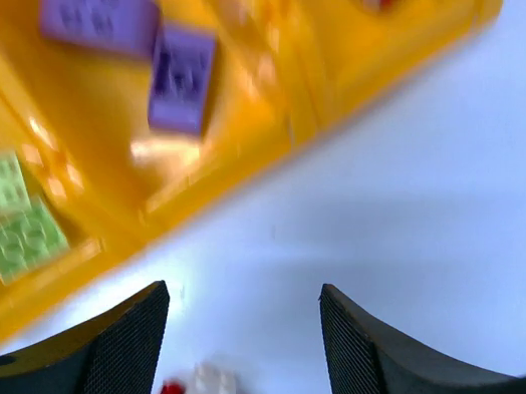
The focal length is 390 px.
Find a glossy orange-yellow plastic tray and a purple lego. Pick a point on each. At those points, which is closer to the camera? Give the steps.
Glossy orange-yellow plastic tray: pixel (300, 62), depth ≈ 17.9 cm
Purple lego: pixel (114, 25), depth ≈ 20.2 cm
Depths: 17.9 < 20.2
Closer to the camera: glossy orange-yellow plastic tray
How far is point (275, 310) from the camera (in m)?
0.268
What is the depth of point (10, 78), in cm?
16.8
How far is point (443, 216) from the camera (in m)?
0.261
